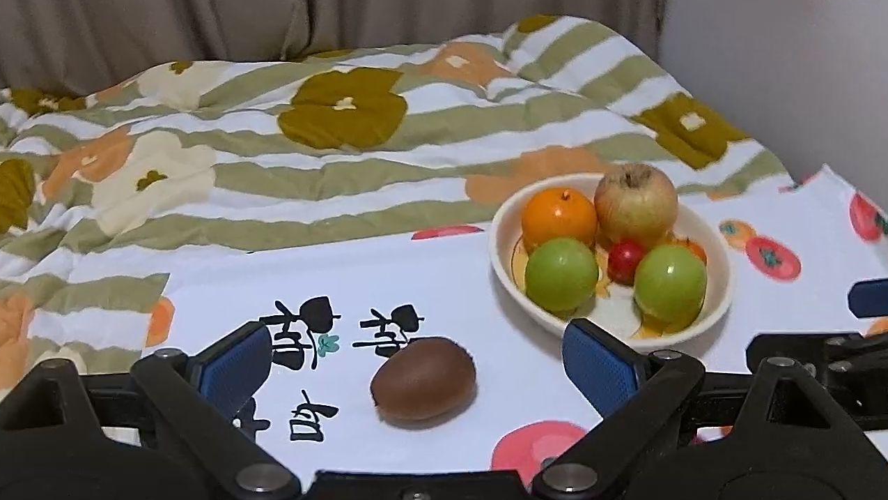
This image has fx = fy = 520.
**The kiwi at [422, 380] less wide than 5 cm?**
no

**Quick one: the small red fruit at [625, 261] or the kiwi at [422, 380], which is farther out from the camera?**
small red fruit

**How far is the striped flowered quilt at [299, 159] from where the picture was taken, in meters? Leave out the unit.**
0.905

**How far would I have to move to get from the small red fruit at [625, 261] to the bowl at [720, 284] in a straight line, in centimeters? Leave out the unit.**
8.0

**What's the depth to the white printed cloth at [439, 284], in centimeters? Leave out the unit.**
40.3

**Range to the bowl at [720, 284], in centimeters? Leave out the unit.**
34.6

